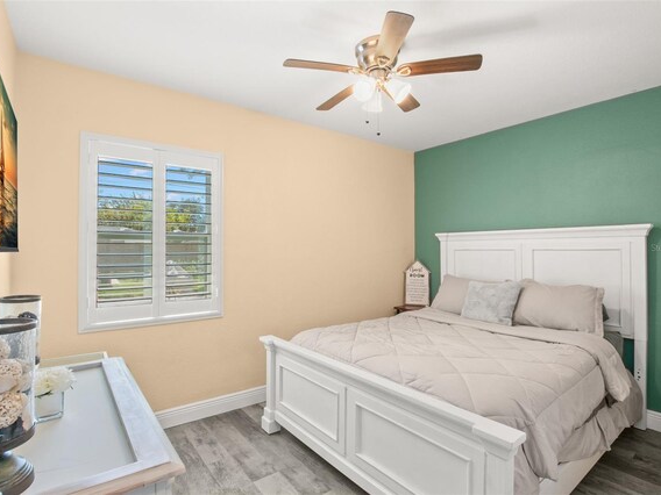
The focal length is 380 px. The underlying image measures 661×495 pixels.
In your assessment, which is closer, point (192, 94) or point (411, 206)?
point (192, 94)

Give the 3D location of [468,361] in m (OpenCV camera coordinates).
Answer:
(0.77, 0.64, 2.13)

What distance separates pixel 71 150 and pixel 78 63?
23.4 inches

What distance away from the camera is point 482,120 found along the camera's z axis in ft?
11.9

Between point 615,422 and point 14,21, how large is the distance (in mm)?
4336

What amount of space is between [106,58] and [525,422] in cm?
319

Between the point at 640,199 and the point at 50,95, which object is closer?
the point at 50,95

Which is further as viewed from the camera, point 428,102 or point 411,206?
point 411,206

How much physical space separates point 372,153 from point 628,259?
2.55 metres

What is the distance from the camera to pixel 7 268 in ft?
7.05

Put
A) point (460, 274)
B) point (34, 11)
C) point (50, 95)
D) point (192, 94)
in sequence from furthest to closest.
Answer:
point (460, 274), point (192, 94), point (50, 95), point (34, 11)

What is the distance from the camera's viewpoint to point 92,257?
259 cm

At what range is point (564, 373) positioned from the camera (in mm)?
2076

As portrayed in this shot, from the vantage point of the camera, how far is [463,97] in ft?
10.1

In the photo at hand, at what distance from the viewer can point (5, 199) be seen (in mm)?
1386

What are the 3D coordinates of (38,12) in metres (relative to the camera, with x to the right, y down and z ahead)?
(-1.58, -1.28, 2.00)

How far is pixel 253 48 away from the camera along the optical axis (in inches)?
92.4

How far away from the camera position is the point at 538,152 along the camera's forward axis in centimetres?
361

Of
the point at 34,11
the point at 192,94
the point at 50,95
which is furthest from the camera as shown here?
the point at 192,94

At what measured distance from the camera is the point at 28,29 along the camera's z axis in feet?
7.01

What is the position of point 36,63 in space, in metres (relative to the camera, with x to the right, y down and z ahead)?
(-1.91, -1.20, 2.39)

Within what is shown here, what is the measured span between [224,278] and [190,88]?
154cm

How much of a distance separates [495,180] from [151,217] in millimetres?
3291
